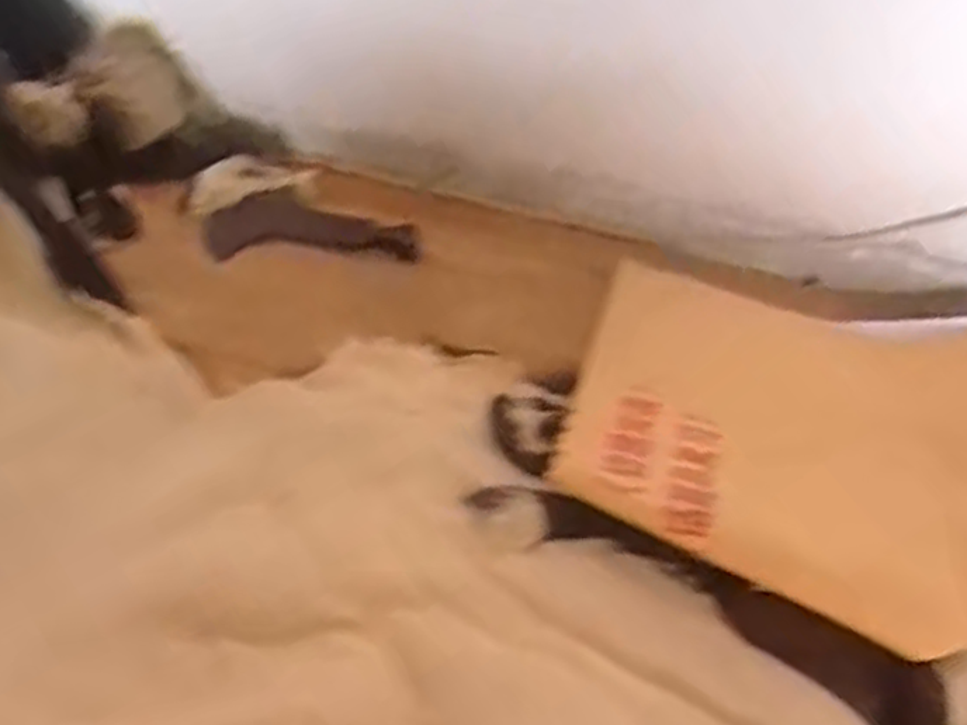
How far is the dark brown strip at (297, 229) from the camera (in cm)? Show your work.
Edge pixels: (201, 227), (415, 229)
Actual size ≈ 16.6 cm
Size in the image = √((415 - 201)² + (229 - 227)²) = 214 px
Focal length ≈ 900 px
Depth = focal length · actual size / size in the image = 900 · 16.6 / 214 = 69.8 cm
